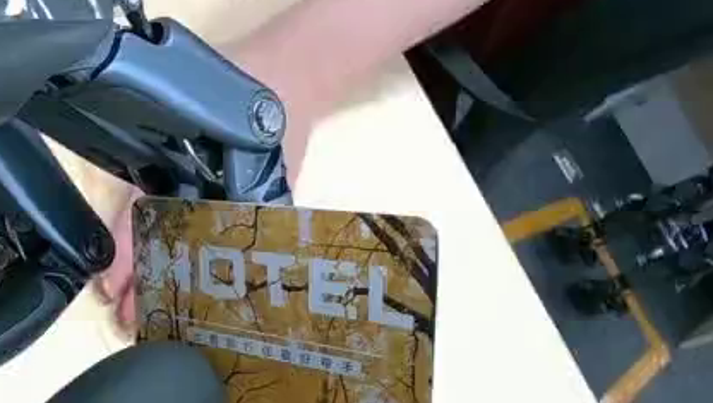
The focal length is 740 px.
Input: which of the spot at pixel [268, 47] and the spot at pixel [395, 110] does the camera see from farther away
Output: spot at pixel [395, 110]
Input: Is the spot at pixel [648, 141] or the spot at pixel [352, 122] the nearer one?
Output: spot at pixel [352, 122]
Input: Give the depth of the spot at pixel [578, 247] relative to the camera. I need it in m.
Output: 2.342
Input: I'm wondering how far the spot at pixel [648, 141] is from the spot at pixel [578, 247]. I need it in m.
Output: 0.809
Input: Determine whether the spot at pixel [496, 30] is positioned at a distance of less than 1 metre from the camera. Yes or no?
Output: yes
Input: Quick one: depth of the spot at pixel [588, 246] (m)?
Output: 2.336
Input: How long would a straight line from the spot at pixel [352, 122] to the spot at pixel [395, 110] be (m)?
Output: 0.046
